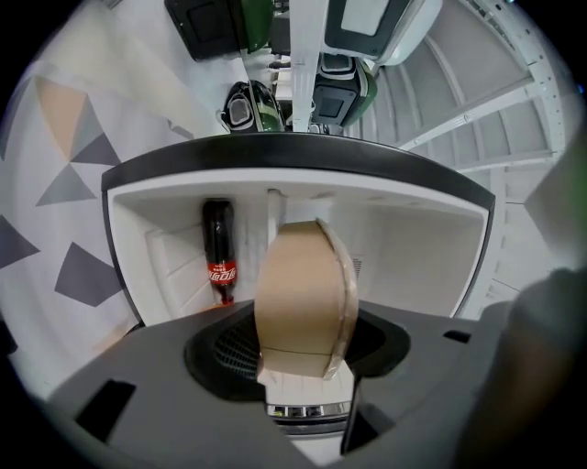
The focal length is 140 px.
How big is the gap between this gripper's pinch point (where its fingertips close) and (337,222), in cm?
20.7

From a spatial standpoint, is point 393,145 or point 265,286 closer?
point 265,286

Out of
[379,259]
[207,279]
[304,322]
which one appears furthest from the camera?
[379,259]

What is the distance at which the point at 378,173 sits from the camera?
0.070 m

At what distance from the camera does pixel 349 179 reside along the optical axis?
2.87 inches

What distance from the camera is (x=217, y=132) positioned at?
33.1cm

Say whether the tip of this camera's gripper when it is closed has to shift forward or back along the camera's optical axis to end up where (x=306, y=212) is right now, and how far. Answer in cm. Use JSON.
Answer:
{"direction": "forward", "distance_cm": 16.8}

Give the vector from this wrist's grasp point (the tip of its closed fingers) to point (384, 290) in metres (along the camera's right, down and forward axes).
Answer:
(0.195, 0.079, 0.158)

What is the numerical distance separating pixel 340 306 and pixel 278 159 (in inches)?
3.32

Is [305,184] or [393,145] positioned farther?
[393,145]

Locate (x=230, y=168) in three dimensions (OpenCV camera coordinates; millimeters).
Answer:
(-37, -37, 70)

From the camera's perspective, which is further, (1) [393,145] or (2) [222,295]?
(1) [393,145]

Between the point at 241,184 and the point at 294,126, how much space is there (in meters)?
0.440

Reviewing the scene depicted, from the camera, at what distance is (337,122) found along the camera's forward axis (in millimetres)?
507

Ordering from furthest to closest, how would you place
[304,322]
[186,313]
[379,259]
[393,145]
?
[393,145] > [379,259] > [186,313] > [304,322]

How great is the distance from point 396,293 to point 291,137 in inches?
12.49

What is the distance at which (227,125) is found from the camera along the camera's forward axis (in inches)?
19.04

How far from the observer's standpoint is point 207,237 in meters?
0.232

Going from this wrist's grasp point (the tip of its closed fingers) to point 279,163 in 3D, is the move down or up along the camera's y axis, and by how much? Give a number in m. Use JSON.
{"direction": "up", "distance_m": 0.091}

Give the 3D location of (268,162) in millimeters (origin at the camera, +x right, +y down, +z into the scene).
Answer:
(-15, -38, 70)

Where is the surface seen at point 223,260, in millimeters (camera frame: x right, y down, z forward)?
(-139, 54, 246)

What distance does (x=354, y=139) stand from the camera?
0.068 meters

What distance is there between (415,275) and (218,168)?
301 millimetres

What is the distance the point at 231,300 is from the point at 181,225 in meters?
0.208

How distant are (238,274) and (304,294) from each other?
0.895 feet

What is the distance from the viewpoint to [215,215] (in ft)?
0.738

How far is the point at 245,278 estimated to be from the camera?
29.8cm
